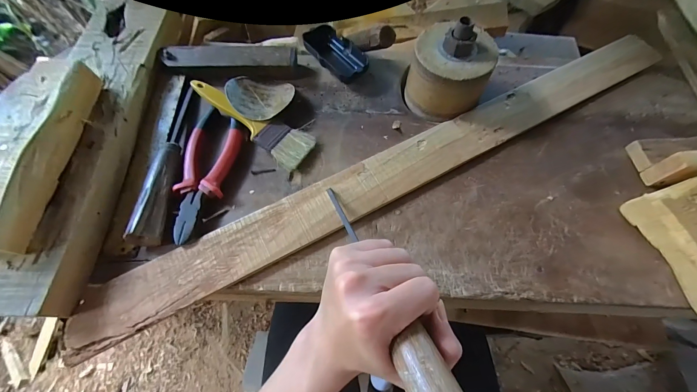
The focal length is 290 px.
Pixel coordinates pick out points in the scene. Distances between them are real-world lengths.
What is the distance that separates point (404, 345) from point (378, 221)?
17.1cm

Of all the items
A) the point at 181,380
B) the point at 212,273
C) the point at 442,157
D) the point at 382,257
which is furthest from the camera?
the point at 181,380

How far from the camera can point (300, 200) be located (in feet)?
1.119

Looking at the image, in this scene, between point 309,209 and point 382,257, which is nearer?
point 382,257

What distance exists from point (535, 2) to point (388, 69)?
4.113 ft

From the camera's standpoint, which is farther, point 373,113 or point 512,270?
point 373,113

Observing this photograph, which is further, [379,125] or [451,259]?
[379,125]

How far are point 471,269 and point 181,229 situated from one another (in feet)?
1.034

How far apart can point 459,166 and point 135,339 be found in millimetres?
1213

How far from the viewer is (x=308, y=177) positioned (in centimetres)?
36.4

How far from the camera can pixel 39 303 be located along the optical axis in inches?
10.33

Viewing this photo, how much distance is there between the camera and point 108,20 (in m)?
0.440

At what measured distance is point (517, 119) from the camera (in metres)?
0.392

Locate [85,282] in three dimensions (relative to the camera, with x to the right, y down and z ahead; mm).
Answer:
(-271, 89, 303)

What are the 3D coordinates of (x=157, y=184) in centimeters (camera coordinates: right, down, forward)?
(-21.3, -1.3, 32.9)

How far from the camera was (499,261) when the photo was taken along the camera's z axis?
1.049 feet

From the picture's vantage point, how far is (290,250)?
1.040 feet

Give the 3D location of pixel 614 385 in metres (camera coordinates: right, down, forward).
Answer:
(0.818, 0.580, 0.902)

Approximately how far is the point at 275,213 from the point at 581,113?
1.399ft

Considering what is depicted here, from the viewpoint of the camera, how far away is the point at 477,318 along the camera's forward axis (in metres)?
0.387

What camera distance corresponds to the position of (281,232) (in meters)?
0.324

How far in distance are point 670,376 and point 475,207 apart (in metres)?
1.123

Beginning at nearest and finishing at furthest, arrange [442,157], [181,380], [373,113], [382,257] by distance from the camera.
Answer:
[382,257] < [442,157] < [373,113] < [181,380]
